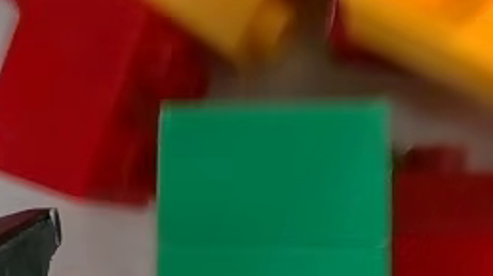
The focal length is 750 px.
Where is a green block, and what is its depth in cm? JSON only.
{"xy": [271, 244], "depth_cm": 9.8}
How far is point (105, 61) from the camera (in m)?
0.10
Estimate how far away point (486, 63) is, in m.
0.09
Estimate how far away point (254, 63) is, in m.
0.12
